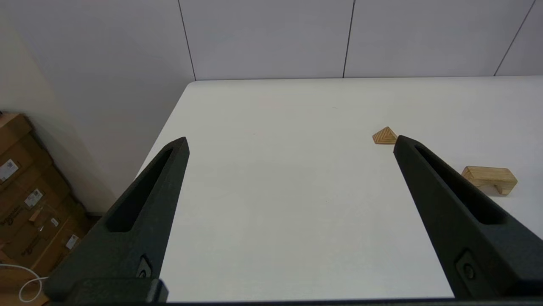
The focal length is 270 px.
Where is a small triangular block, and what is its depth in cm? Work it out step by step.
Location: (385, 137)
Edges: (376, 144), (393, 133)
Apparent size = sqrt((393 - 376)^2 + (144 - 133)^2) = 20 px
Physical size ≈ 3.7 cm
Distance = focal length * physical size / apparent size = 270 * 3.7 / 20 = 50.0 cm
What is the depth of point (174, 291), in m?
0.314
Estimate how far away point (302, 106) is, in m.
0.620
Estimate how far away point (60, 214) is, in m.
1.101
